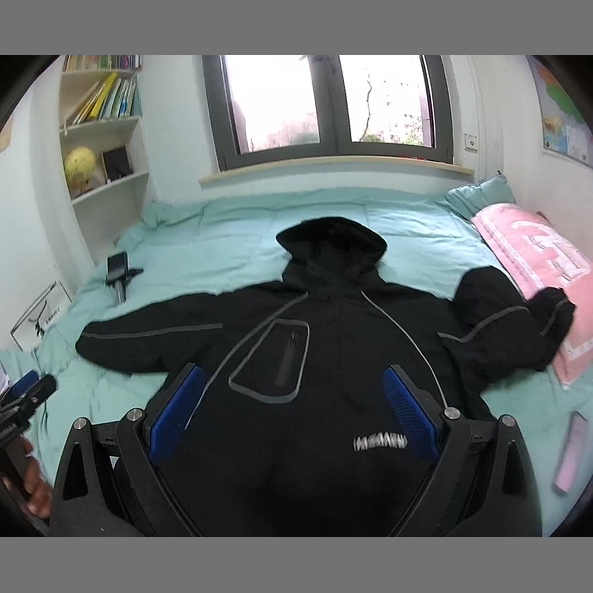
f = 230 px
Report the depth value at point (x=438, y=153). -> Approx. 83.2 cm.
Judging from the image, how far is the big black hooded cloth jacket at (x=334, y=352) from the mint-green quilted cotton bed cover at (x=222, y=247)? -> Approx. 57.2 cm.
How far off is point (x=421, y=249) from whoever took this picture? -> Approx. 61.5 cm.
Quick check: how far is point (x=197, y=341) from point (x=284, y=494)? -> Approx. 30.3 cm.
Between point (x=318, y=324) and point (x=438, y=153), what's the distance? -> Approx. 116.0 cm.
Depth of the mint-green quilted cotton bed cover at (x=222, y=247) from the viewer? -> Approx. 76.1 cm.
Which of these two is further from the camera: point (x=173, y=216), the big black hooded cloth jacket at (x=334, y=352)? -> Point (x=173, y=216).
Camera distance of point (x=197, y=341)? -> Approx. 39.5 cm.
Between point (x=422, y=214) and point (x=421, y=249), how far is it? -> Approx. 28.5 cm.
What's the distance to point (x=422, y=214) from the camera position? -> Approx. 78.0 cm.
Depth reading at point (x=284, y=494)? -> Approx. 19.5 cm.
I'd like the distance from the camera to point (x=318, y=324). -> Approx. 42.9 cm.
